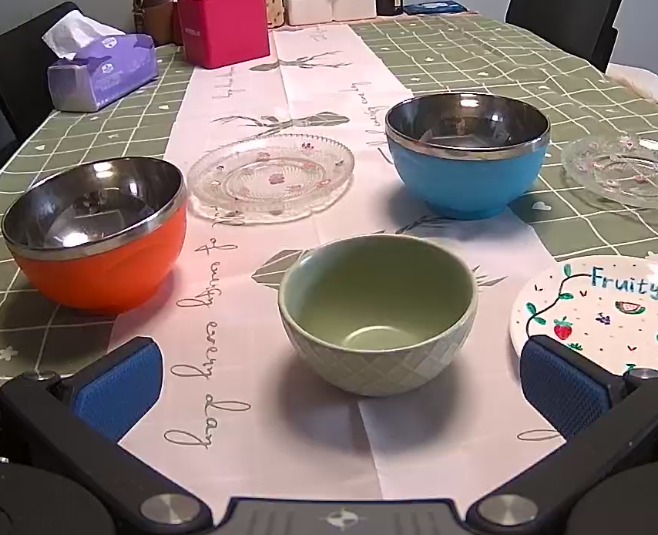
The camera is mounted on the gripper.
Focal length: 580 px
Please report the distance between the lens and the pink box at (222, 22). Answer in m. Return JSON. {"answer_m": 0.854}
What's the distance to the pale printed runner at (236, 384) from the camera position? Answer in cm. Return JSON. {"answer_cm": 31.2}
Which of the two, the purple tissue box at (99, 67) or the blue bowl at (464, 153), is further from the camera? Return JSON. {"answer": "purple tissue box"}
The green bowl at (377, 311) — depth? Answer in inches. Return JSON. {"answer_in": 12.9}
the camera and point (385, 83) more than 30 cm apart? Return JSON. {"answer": true}
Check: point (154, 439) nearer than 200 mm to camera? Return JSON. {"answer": false}
